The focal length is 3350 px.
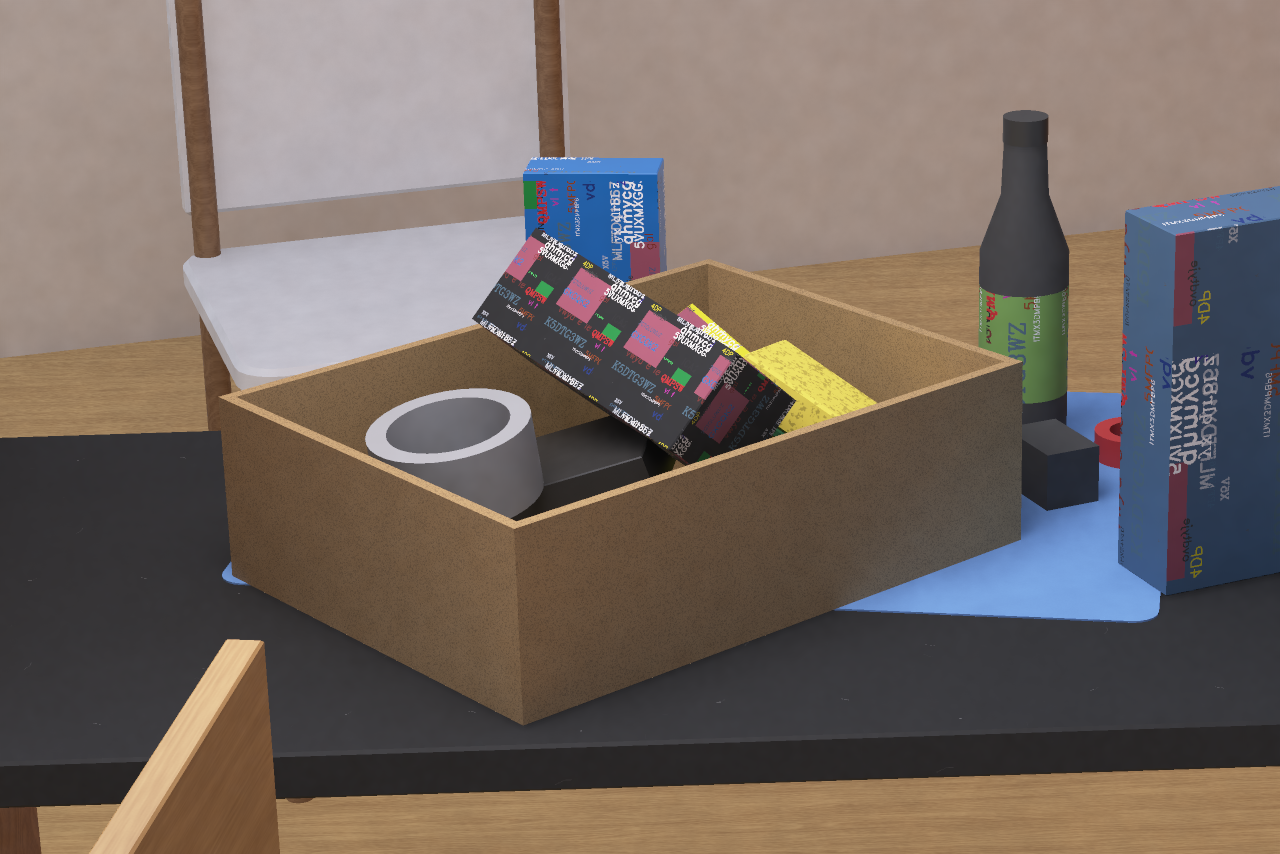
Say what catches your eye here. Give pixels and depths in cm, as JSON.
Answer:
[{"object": "box", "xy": [630, 354], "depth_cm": 203.4}, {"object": "bottle", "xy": [1027, 272], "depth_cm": 221.5}]

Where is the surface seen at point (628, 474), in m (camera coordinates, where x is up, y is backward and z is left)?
(-0.029, -2.017, 0.007)

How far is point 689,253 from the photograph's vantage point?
193.31 inches

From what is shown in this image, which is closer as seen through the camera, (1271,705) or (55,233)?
(1271,705)

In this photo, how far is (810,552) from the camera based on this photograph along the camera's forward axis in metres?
2.007

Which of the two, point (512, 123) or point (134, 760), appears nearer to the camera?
point (134, 760)

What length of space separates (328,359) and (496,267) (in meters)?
0.316

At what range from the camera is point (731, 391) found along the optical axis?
6.560 ft

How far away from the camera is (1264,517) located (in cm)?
204.6

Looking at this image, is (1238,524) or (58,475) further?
(58,475)

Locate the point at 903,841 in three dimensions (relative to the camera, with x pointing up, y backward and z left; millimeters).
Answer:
(-401, -3236, -255)

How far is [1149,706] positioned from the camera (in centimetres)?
189.4

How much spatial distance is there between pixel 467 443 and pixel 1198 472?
17.52 inches

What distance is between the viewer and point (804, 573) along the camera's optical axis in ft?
6.588

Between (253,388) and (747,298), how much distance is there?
14.61 inches

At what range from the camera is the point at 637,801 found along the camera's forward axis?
3333 millimetres

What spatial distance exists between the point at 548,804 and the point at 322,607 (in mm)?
1331

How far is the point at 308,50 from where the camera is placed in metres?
3.505
